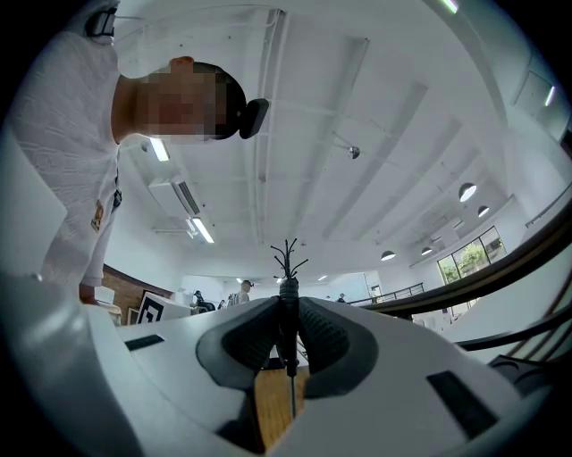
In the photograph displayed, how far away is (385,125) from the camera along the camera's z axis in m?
2.137

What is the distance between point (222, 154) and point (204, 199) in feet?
4.755

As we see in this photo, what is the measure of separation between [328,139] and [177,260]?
6140 millimetres

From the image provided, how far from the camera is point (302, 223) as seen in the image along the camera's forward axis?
16.164 feet

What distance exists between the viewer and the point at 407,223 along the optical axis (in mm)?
4889

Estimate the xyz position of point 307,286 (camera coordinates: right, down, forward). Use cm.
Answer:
(98.0, 264.5, 589.5)

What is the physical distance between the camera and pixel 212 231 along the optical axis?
4.339 metres

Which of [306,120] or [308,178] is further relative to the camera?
[308,178]

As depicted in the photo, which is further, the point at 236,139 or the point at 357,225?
the point at 357,225

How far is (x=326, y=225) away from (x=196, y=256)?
17.526 ft

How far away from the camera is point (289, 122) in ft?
7.203

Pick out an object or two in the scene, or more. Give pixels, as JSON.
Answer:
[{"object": "slim dark screwdriver", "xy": [287, 312]}]

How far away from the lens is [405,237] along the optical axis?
5.868 metres

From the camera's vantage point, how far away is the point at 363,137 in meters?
2.457

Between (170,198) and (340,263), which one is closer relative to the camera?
(170,198)

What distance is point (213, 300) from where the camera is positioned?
5.225 metres

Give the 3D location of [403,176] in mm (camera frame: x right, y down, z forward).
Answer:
(3530, -1610, 3179)

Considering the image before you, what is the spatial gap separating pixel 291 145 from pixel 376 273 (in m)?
7.037
